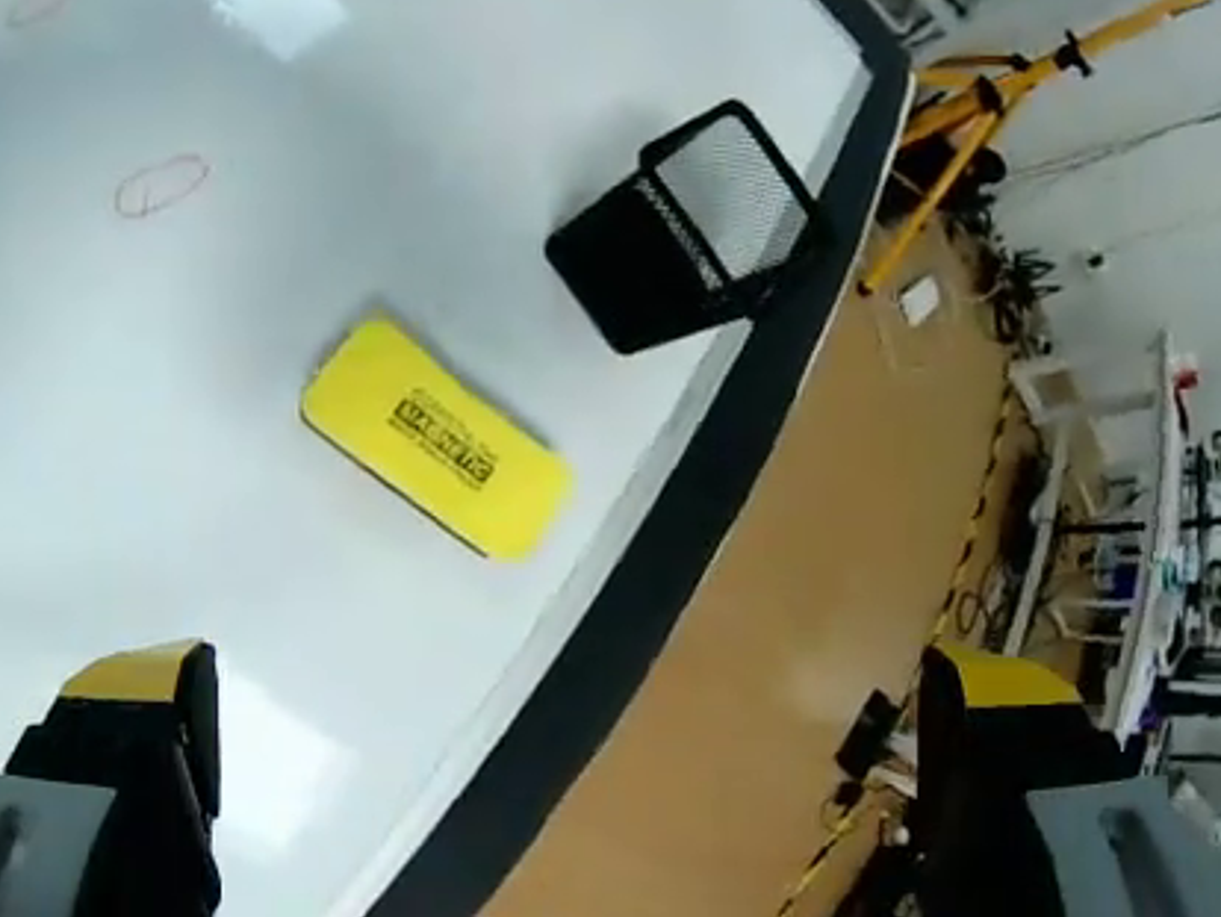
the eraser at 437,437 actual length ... 113 mm
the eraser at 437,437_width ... 51 mm
